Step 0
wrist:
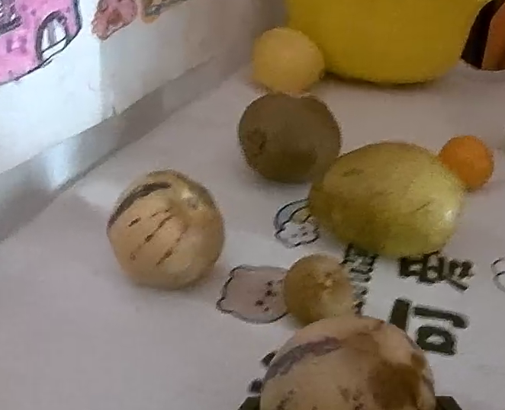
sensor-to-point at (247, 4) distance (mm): 498
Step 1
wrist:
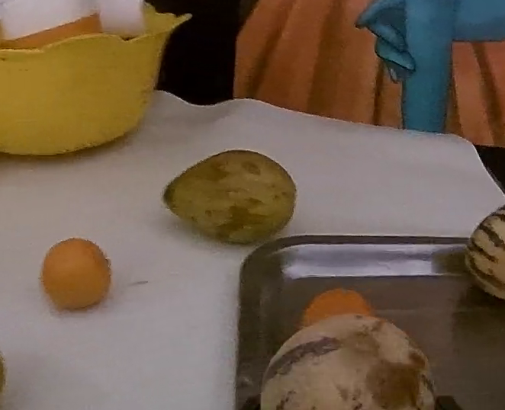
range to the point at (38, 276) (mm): 290
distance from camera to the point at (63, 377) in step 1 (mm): 224
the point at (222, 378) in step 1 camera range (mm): 228
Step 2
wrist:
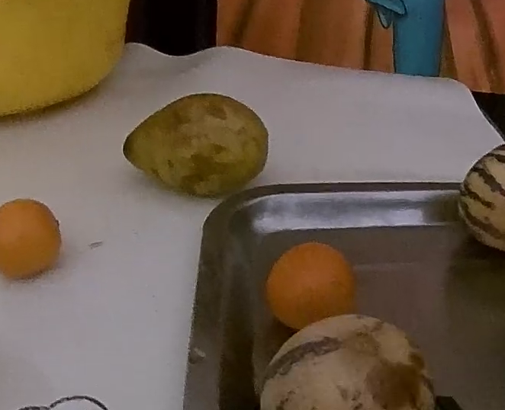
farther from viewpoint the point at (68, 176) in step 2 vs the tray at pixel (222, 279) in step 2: point at (68, 176) in step 2
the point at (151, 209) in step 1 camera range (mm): 361
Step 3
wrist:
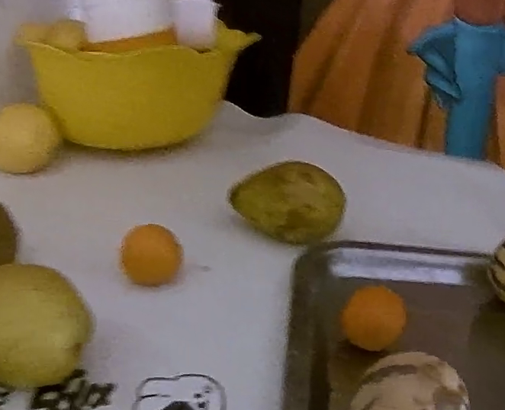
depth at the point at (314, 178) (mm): 354
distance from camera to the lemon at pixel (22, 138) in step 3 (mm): 421
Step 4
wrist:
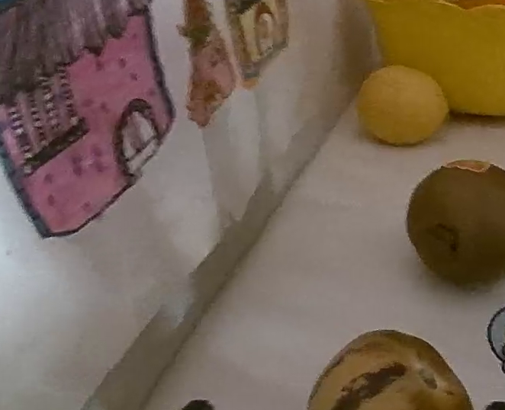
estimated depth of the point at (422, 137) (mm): 373
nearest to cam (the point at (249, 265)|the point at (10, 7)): point at (10, 7)
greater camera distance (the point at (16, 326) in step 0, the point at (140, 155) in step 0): point at (140, 155) in step 0
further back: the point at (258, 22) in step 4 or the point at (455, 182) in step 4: point at (258, 22) in step 4
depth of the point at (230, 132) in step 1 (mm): 496
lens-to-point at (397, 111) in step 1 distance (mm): 780
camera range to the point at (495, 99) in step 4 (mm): 385
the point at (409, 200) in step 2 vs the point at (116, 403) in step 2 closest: point at (116, 403) in step 2
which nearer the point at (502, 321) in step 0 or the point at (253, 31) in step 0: point at (502, 321) in step 0
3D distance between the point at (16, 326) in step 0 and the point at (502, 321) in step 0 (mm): 203
